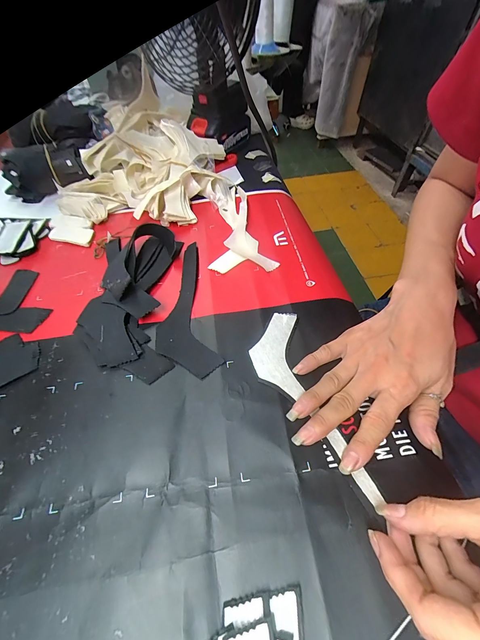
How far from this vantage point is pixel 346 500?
0.199 meters

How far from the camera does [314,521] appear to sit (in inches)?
7.51

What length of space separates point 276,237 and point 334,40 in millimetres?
1902

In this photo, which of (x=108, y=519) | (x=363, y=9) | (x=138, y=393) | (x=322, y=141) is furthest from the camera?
(x=322, y=141)

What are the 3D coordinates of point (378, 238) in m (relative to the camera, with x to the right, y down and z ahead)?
(0.734, -0.428, 1.468)

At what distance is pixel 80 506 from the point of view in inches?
8.01

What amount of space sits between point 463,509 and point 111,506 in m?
0.225

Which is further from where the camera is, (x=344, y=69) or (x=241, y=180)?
(x=344, y=69)

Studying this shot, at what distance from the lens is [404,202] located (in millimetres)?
1621

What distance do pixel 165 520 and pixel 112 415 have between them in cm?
9.4

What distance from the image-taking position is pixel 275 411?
23.6 cm

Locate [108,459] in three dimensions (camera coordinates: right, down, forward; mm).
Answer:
(-104, 111, 220)

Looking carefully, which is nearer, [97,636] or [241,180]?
[97,636]

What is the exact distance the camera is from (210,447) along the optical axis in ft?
0.731

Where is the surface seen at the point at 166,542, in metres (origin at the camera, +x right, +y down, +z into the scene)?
(-0.050, 0.150, 0.187)

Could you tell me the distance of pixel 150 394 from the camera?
0.251 meters

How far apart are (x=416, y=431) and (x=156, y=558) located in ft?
0.676

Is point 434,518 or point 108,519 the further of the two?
point 108,519

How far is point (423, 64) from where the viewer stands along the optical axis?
129.4 centimetres

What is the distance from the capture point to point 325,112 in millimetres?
1843

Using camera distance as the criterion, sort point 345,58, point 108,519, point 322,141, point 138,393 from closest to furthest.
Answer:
point 108,519 < point 138,393 < point 345,58 < point 322,141

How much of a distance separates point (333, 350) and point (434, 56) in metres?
1.761
